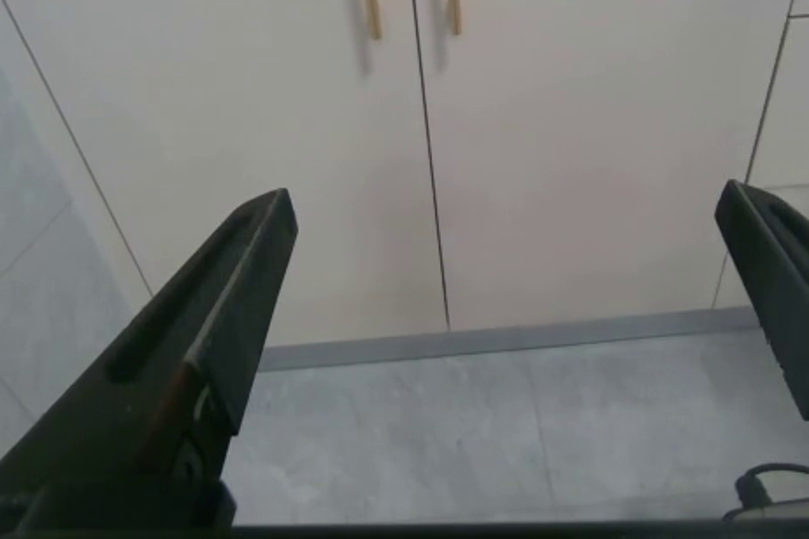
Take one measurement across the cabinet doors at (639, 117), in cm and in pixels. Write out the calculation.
Physical size: about 40.4 cm
Edges: (430, 117), (757, 117)
Size in the image = 757 - 430 = 327 px
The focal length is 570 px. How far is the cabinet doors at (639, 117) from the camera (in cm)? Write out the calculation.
Distance from the camera = focal length * physical size / size in the image = 570 * 40.4 / 327 = 70.4 cm
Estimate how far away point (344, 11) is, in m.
0.588
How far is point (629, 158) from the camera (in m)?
0.726
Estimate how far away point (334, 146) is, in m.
0.677
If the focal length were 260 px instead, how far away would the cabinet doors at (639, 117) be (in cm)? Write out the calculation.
Distance from the camera = focal length * physical size / size in the image = 260 * 40.4 / 327 = 32.1 cm
